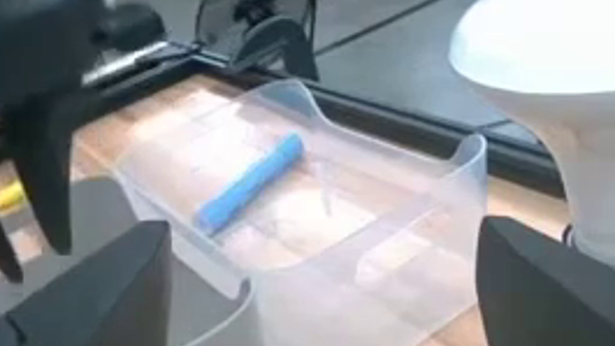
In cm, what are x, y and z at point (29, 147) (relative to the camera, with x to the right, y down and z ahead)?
(-12.5, -1.2, 32.9)

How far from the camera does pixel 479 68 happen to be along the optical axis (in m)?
0.239

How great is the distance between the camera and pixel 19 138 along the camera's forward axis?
329 mm

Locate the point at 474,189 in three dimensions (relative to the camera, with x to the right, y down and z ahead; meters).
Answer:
(0.077, 0.007, 0.358)

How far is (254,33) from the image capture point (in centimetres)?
76.4

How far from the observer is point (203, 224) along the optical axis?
0.514m

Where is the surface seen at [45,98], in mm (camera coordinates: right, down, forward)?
(-113, -32, 317)

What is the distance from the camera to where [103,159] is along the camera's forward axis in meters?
0.693

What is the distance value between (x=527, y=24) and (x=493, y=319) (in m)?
0.159

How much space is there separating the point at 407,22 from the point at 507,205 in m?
2.645

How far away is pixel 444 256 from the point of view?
1.197 ft

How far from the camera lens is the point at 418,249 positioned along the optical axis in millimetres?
353

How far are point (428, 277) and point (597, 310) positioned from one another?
28.7 centimetres

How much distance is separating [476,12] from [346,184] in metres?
0.292

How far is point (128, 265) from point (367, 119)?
1.715 ft

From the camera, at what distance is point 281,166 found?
1.840 feet

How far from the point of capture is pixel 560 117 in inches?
9.10
